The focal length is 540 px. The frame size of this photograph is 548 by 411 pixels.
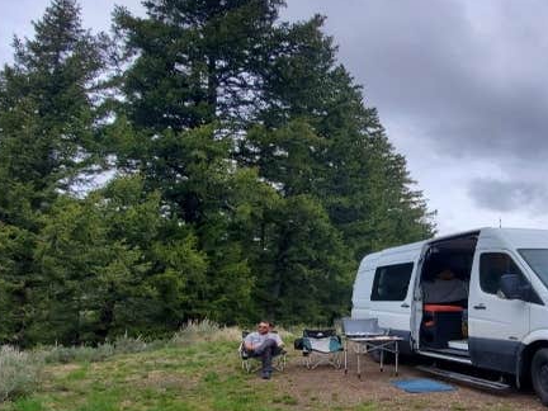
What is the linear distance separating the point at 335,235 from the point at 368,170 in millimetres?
6224

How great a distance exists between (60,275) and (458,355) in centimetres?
1484

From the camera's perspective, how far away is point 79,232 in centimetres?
1976

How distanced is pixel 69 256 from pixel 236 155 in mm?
7229

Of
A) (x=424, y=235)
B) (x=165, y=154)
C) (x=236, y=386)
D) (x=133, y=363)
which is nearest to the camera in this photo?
(x=236, y=386)

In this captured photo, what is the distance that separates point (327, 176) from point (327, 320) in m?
6.84

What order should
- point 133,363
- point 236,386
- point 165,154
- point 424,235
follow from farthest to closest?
1. point 424,235
2. point 165,154
3. point 133,363
4. point 236,386

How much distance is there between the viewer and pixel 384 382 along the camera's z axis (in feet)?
27.2

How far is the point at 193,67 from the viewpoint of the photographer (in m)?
22.6

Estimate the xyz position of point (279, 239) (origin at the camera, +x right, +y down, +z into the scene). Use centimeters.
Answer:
(45, 150, 2411)

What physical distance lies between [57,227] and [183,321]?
540 cm

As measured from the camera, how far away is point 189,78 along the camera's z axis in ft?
73.2

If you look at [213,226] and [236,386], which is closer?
[236,386]

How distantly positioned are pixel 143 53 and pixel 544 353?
1993cm

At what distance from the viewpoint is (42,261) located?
1957cm

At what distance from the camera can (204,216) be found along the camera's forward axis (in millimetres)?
22442

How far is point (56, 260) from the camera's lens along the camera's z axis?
19.5 m

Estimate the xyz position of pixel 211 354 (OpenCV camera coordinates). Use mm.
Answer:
(-1220, 3201, 11971)

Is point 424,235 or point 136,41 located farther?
point 424,235

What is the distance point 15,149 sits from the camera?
2175 centimetres

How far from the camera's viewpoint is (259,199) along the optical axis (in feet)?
69.9

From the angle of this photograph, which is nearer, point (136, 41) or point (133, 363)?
point (133, 363)

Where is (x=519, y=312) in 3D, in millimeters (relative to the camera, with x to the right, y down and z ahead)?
(3248, 1411, 6588)
